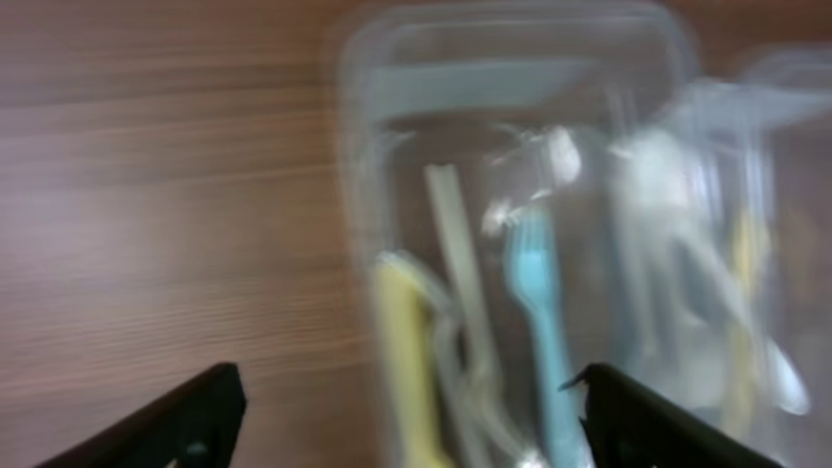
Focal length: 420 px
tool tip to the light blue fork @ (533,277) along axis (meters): 0.14
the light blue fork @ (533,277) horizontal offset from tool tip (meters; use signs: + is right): +0.07
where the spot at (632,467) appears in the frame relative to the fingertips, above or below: below
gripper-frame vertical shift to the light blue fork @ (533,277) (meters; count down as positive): +0.06
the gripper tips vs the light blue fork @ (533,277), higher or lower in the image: lower
